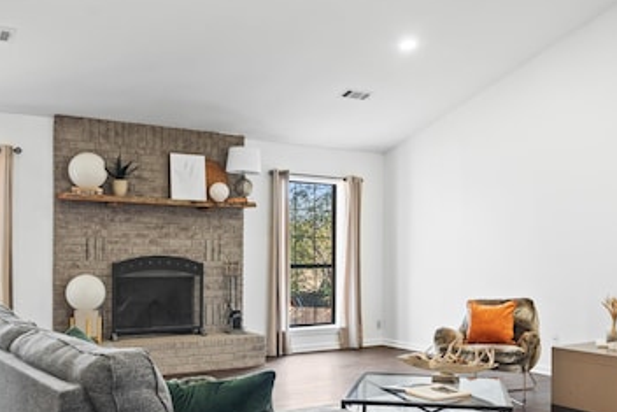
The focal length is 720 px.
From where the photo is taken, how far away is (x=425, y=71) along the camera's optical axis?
7.28 metres

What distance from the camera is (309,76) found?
23.2ft

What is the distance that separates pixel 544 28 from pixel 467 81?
1086 millimetres

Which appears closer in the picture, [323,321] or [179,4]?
[179,4]

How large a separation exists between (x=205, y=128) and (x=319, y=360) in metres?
2.84

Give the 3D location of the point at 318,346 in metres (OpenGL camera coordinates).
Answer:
(0.12, -1.73, -8.82)

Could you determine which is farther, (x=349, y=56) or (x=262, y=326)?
(x=262, y=326)

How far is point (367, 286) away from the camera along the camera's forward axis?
30.4ft

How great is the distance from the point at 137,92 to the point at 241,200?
1.65 meters

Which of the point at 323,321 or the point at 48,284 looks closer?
the point at 48,284

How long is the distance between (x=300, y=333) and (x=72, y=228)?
2.94 meters

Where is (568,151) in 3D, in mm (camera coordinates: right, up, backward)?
(2561, 535, -6995)

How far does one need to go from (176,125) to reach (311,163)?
1795mm

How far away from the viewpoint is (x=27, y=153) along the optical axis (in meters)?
7.19

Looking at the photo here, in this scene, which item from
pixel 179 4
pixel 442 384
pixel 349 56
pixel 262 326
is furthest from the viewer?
pixel 262 326

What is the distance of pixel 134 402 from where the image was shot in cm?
210

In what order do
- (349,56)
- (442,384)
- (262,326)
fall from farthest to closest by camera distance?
(262,326)
(349,56)
(442,384)

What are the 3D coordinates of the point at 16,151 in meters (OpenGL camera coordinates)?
(-2.75, 0.50, -7.11)

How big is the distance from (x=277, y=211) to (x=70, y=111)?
250 centimetres

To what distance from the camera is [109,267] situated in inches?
294

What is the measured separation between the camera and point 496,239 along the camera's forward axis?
773 cm

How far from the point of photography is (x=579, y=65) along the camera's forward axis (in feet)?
22.7

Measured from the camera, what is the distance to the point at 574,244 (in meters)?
6.87
